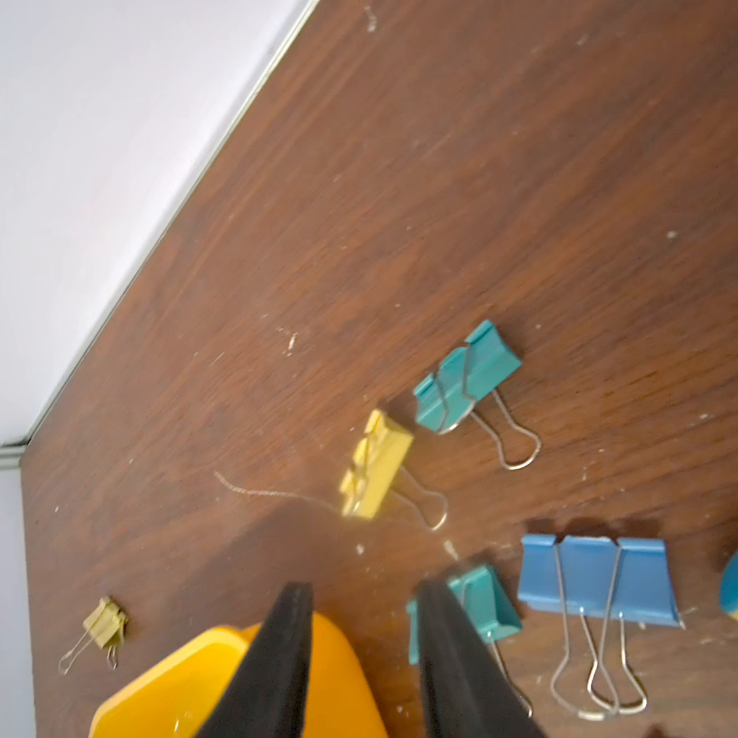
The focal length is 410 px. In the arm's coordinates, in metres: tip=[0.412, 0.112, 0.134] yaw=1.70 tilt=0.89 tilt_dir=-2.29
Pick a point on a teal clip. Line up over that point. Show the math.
Teal clip: at (476, 588)
Where the gripper would land: (513, 530)
Gap right in the image: about -0.015 m
Gap up in the image: about -0.024 m
Image right, in the arm's axes = (cos(yaw), sin(yaw)) = (cos(1.70), sin(1.70)) = (-0.129, 0.992)
Image up, in the arm's axes = (-sin(yaw), cos(yaw)) = (-0.992, -0.129)
Move = gap right * image right + gap up * image up = -0.015 * (-0.129, 0.992) + (-0.024) * (-0.992, -0.129) = (0.026, -0.012) m
Target = tip + move = (0.412, 0.112) + (0.026, -0.012) = (0.438, 0.100) m
Distance to move = sqrt(0.026^2 + (-0.012)^2) = 0.029 m
Already lined up (within 0.02 m)? 0.029 >= 0.02, so no
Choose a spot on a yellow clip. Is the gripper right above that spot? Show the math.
Yellow clip: at (382, 449)
Where the gripper would land: (513, 530)
Gap right in the image: about -0.058 m
Gap up in the image: about 0.032 m
Image right, in the arm's axes = (cos(yaw), sin(yaw)) = (cos(1.70), sin(1.70)) = (-0.129, 0.992)
Image up, in the arm's axes = (-sin(yaw), cos(yaw)) = (-0.992, -0.129)
Move = gap right * image right + gap up * image up = -0.058 * (-0.129, 0.992) + 0.032 * (-0.992, -0.129) = (-0.024, -0.062) m
Target = tip + move = (0.412, 0.112) + (-0.024, -0.062) = (0.388, 0.050) m
Distance to move = sqrt((-0.024)^2 + (-0.062)^2) = 0.066 m
Lined up (within 0.02 m)? 0.066 >= 0.02, so no
